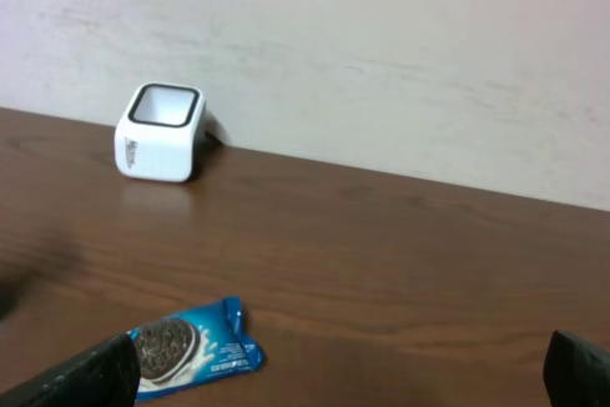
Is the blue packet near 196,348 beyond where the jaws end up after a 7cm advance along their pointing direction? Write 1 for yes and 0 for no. 1
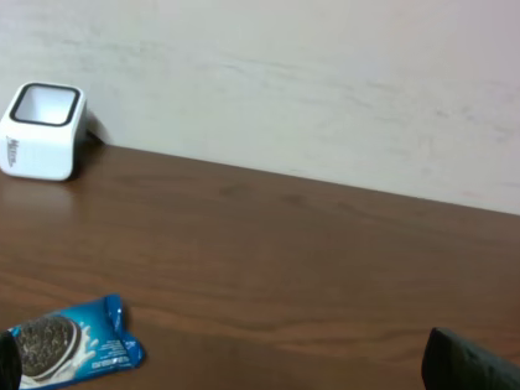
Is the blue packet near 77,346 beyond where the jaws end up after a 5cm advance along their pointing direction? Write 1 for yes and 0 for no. 1
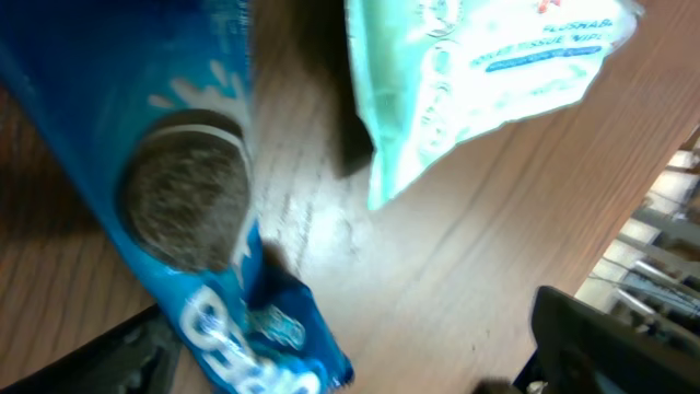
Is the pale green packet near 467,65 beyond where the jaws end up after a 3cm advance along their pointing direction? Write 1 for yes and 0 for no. 1
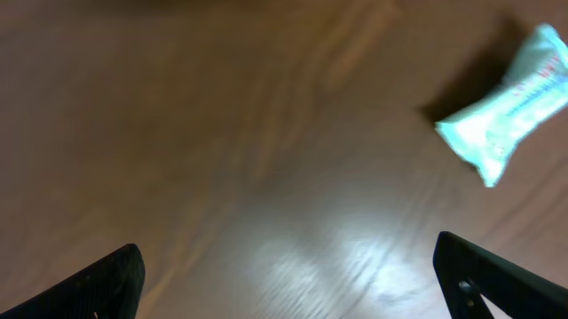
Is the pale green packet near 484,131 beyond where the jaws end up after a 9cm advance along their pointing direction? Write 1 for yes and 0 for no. 1
